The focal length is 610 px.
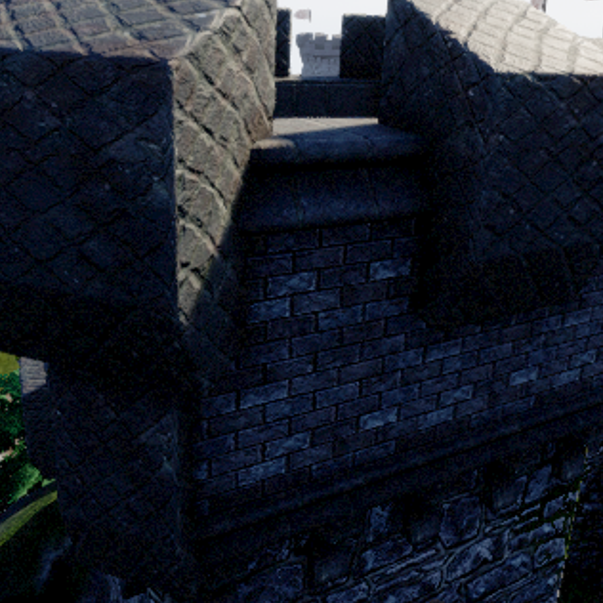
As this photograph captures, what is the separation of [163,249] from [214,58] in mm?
956

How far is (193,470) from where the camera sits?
13.6 ft

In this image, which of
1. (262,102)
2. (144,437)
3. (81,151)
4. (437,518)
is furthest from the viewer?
(437,518)

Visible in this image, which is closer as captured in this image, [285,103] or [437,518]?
[437,518]

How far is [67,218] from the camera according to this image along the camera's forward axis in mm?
2992

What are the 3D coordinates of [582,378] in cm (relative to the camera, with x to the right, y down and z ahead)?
(265, 69, 574)

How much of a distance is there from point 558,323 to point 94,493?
12.6 ft

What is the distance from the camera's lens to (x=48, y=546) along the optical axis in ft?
29.3

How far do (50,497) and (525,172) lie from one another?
30.0 feet

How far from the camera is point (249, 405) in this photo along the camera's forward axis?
414cm

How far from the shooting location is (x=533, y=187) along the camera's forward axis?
3799 millimetres

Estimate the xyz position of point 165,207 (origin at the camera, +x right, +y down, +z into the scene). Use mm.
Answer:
(-615, -446, 2786)

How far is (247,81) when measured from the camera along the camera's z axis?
3.24 m

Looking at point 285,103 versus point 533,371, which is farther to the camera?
point 285,103

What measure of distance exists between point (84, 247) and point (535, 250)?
2.83m

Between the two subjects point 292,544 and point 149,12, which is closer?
point 149,12

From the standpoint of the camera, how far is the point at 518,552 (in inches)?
284

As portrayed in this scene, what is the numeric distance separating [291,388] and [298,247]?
3.29 ft

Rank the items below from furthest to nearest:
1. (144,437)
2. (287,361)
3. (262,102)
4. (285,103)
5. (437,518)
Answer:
(285,103), (437,518), (287,361), (144,437), (262,102)

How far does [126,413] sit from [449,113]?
8.93ft

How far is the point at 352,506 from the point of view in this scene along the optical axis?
507cm

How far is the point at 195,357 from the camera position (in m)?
3.29

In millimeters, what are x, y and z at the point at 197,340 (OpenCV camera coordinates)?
(-531, 179, 3273)
